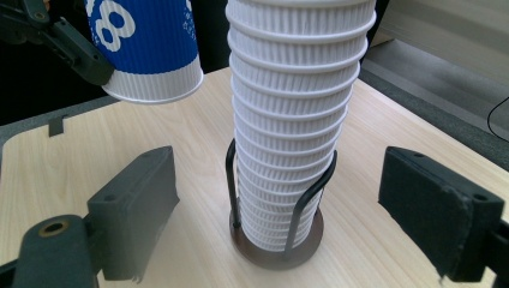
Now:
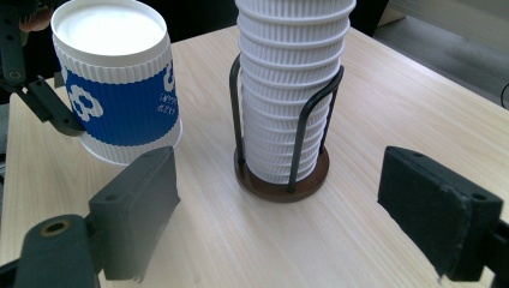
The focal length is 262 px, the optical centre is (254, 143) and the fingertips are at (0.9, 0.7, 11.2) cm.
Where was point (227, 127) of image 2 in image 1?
[222, 184]
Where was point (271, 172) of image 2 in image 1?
[267, 238]
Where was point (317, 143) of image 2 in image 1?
[313, 208]
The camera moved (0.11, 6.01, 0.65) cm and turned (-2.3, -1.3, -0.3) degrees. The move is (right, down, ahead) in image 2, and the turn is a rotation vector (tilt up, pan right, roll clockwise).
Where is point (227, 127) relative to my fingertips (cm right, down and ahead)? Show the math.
Match in image 1: (222, 184)
Lens distortion: small
With the camera's turn undone = (222, 184) rotated by (2.3, 1.3, 0.3) degrees = (228, 173)
Shift in y = 173 − 127 = 46 px
Pixels from centre = 173 − 143 = 30 px
Depth = (focal length × move down − pixels from centre × move ahead) / shift = (262 × 6.01 − 30 × 0.65) / 46 = (1574.62 − 19.5) / 46 = 1555.12 / 46 = 33.8 cm
Right of the camera = (x − centre x) × depth / focal length = (227 − 254) × 33.8 / 262 = -3.5 cm
Down from the camera = (y − centre y) × depth / focal length = (127 − 143) × 33.8 / 262 = -2.1 cm
From the fingertips = (right, down, depth) − fingertips = (-3.5, -2.1, 33.8) − (0.9, 0.7, 11.2) = (-4.4, -2.8, 22.6) cm
If I closed now, would that point be between the fingertips? no
